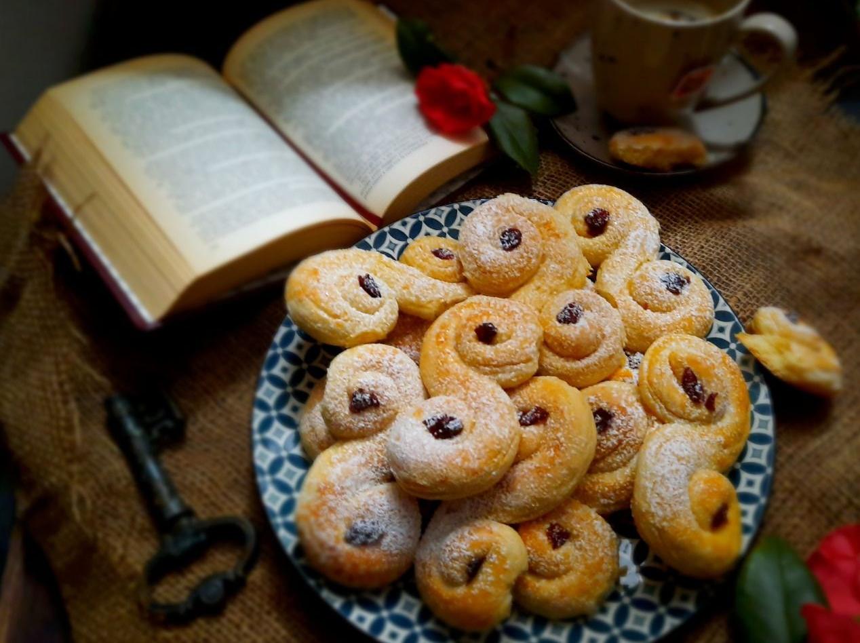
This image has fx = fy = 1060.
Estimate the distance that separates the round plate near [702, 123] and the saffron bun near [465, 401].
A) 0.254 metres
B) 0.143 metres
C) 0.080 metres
A
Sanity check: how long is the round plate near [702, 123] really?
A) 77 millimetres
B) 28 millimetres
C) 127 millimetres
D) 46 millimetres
C
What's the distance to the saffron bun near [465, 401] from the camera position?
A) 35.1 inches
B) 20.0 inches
B
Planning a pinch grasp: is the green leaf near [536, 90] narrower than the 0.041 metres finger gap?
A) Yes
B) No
A
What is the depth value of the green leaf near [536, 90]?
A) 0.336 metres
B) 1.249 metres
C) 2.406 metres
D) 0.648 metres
D
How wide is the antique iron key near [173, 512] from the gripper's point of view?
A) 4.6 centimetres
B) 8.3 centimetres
A
